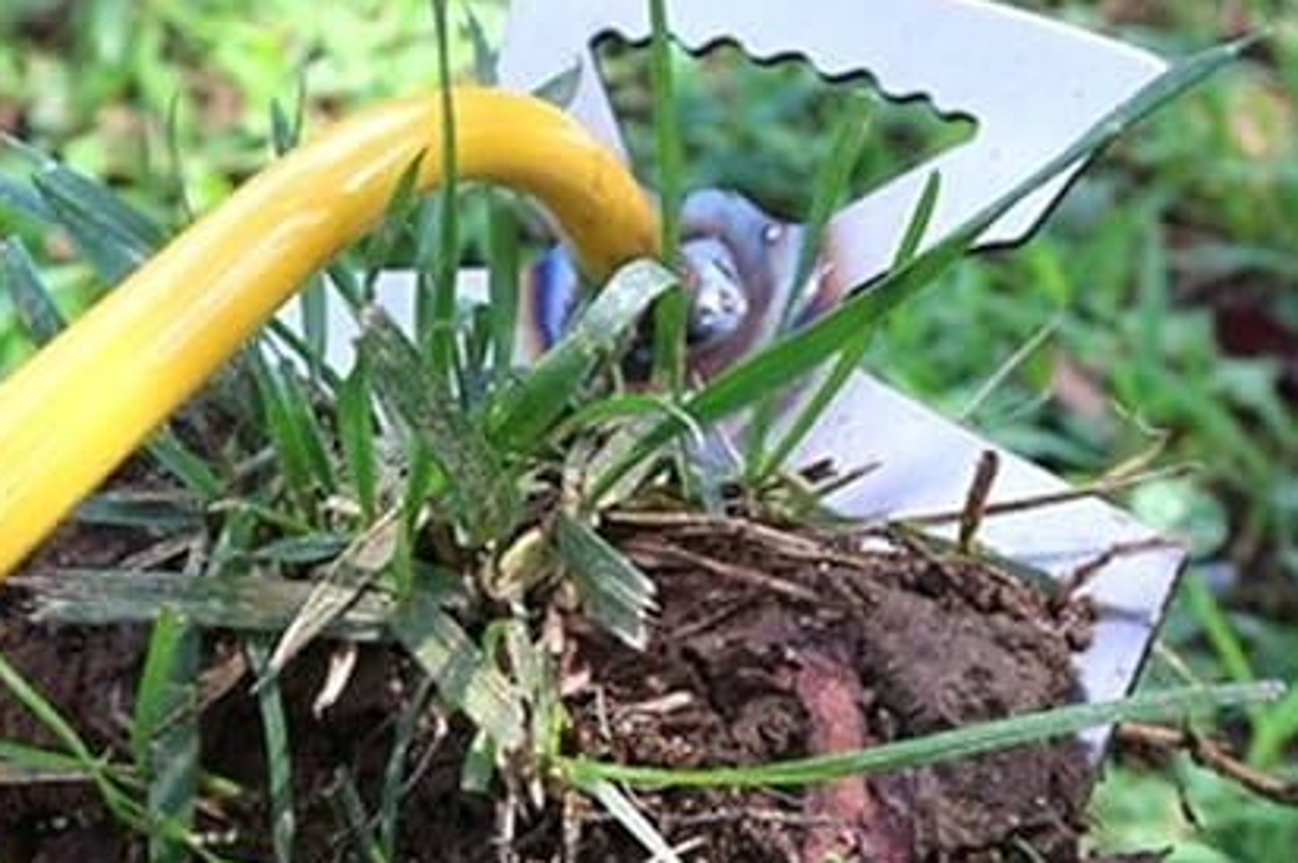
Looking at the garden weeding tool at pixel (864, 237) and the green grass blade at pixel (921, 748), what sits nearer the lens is the green grass blade.
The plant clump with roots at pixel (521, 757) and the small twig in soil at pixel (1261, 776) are 4.9 inches apart.
